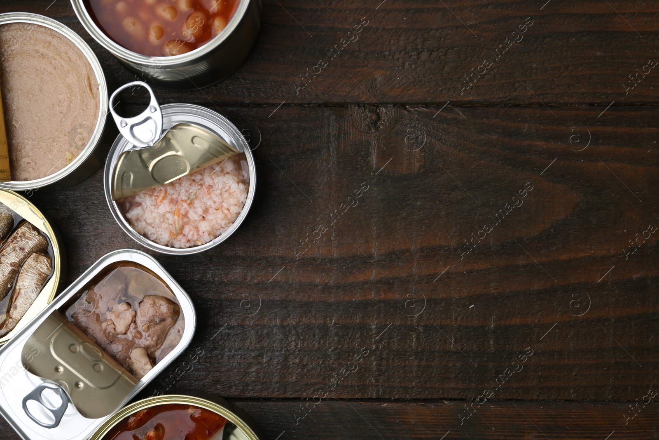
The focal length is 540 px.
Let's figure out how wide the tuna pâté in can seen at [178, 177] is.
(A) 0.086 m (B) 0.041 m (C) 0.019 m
A
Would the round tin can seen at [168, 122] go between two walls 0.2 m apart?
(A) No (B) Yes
B
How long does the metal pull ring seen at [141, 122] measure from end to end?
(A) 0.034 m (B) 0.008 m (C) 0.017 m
A
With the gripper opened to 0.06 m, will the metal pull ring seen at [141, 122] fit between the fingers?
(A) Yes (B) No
A
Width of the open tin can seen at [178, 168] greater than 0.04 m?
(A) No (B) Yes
B
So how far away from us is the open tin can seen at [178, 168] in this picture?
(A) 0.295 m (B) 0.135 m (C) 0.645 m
A
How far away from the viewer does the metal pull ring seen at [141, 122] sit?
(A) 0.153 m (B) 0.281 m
B
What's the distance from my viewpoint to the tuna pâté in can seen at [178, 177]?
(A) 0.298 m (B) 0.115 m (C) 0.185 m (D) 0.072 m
A
